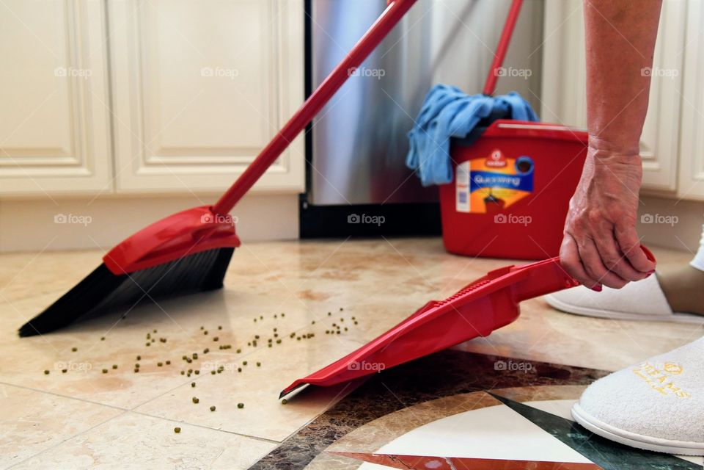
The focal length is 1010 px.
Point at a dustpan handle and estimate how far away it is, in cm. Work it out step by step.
Position in the image: (549, 278)
Edges: (511, 287), (650, 252)
Size in pixels = √((650 - 511)² + (287 - 252)²) = 143 px
Physical size ≈ 12.8 cm
Distance = focal length × physical size / size in pixels = 1010 × 12.8 / 143 = 90.4 cm
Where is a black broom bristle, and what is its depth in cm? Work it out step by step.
Position in the image: (132, 288)
Edges: (19, 330), (232, 255)
Size in pixels = √((232 - 19)² + (330 - 255)²) = 226 px
Physical size ≈ 26.2 cm
Distance = focal length × physical size / size in pixels = 1010 × 26.2 / 226 = 117.1 cm
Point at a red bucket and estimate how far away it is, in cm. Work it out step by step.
Position in the image: (512, 190)
Edges: (453, 252), (569, 128)
Size in pixels = √((569 - 453)² + (252 - 128)²) = 170 px
Physical size ≈ 25.5 cm
Distance = focal length × physical size / size in pixels = 1010 × 25.5 / 170 = 151.5 cm
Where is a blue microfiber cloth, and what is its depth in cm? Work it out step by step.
Position in the image: (454, 123)
Edges: (405, 159), (514, 92)
Size in pixels = √((514 - 405)² + (159 - 92)²) = 128 px
Physical size ≈ 19.6 cm
Distance = focal length × physical size / size in pixels = 1010 × 19.6 / 128 = 154.7 cm
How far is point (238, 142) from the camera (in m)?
1.657
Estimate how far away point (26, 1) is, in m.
1.507
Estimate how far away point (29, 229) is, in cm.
160.0
